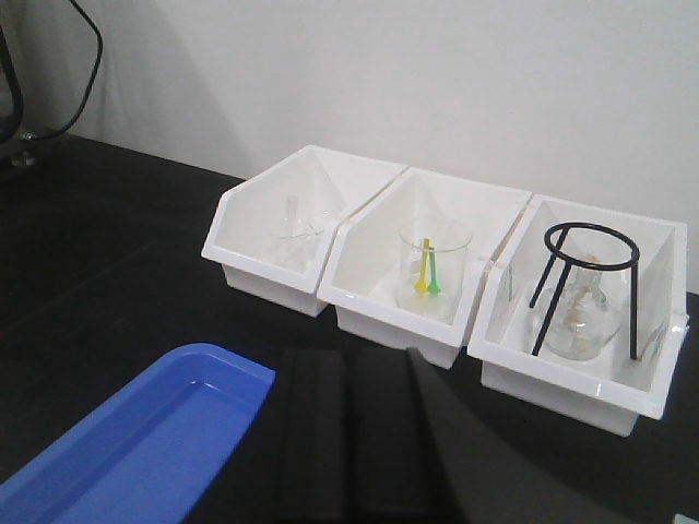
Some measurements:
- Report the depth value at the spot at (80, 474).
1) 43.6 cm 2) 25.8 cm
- 1
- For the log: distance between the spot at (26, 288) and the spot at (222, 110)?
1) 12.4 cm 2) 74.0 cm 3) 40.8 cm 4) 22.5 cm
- 3
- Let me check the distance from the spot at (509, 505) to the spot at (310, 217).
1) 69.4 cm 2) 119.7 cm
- 1
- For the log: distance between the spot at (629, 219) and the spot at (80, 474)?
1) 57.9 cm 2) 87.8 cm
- 1
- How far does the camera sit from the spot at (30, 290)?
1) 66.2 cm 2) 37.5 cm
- 1
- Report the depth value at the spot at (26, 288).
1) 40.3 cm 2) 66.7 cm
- 2
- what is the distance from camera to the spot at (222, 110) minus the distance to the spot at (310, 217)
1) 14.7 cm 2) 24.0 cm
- 1
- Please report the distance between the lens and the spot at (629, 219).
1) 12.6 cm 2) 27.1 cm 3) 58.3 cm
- 3
